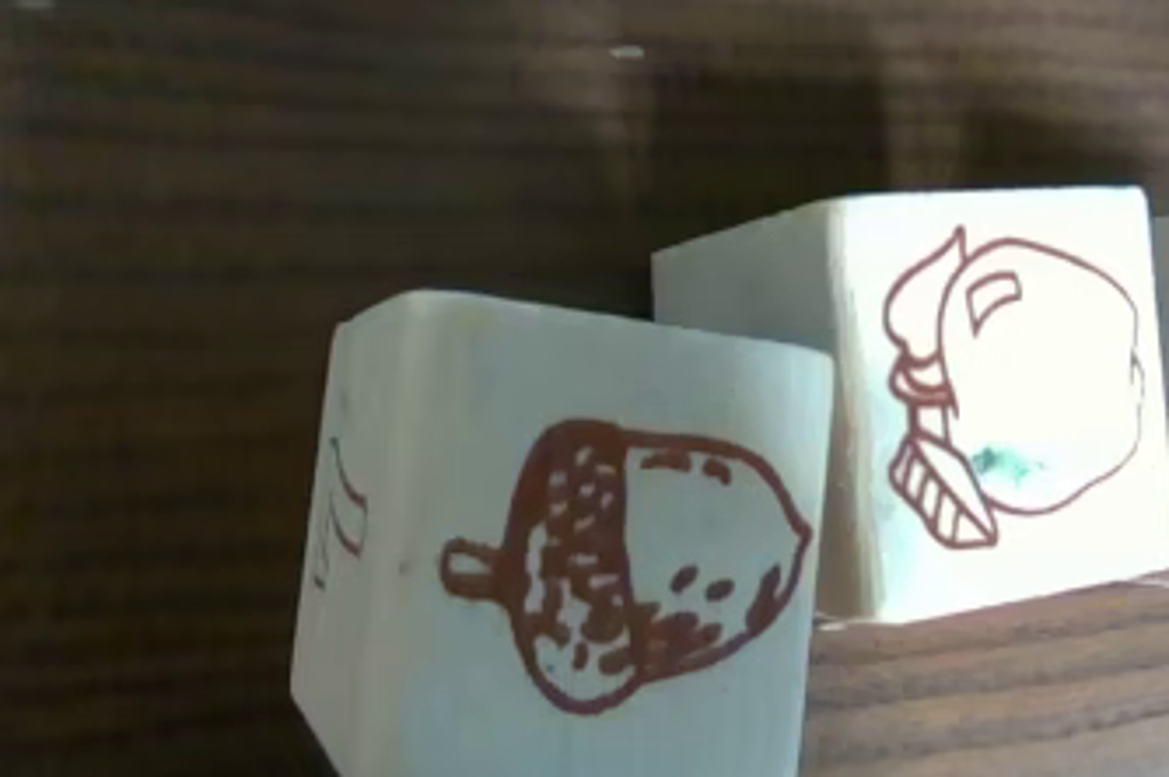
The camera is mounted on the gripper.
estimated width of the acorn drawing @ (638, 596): 2 centimetres
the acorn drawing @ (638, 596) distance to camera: 7 centimetres
